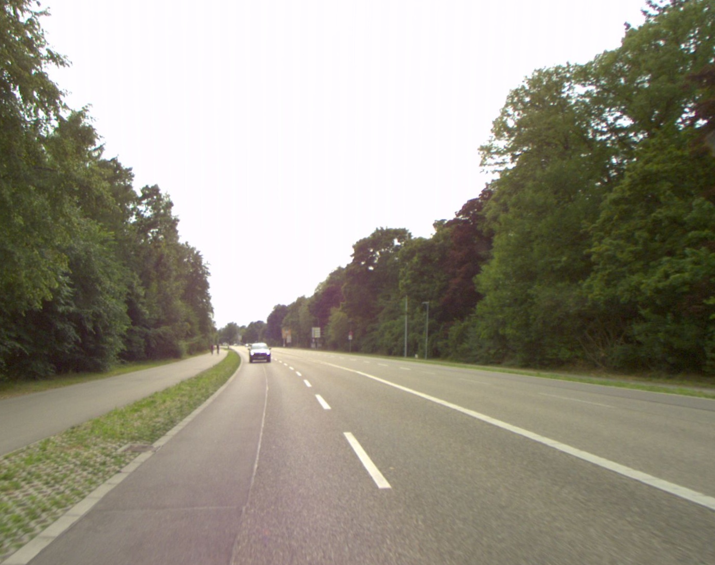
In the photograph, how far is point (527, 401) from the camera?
12.3 metres

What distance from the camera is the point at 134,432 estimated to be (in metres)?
8.07

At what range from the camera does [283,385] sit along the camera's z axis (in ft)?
54.6

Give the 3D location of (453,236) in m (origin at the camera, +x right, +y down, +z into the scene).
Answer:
(7.72, -3.65, 43.96)

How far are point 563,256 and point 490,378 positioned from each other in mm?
11142

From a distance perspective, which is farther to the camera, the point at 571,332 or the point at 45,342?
the point at 571,332

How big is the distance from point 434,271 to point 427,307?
4913 millimetres

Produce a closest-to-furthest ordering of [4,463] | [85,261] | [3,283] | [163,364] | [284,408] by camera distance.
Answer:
[4,463] → [284,408] → [3,283] → [85,261] → [163,364]

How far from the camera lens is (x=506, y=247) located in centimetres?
3013

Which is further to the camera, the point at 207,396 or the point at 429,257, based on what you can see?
the point at 429,257

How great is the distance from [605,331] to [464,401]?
53.1 feet

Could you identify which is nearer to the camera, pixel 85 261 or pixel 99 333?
pixel 85 261

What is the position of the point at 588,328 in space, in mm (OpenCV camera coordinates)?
(11508, 2613, 26896)

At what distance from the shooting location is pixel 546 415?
33.4 ft

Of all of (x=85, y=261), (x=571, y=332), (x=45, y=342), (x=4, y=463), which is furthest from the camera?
(x=571, y=332)

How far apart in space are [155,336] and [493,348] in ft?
81.7

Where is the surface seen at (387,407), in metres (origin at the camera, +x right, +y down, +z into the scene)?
(0.63, 2.96, 11.16)

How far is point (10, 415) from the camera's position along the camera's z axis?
9471 mm

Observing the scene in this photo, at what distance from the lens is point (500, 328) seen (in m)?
33.9

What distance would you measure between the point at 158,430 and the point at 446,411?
20.4 ft

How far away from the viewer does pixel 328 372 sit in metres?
23.1

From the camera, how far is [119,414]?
33.1 feet

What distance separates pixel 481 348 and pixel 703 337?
1585cm
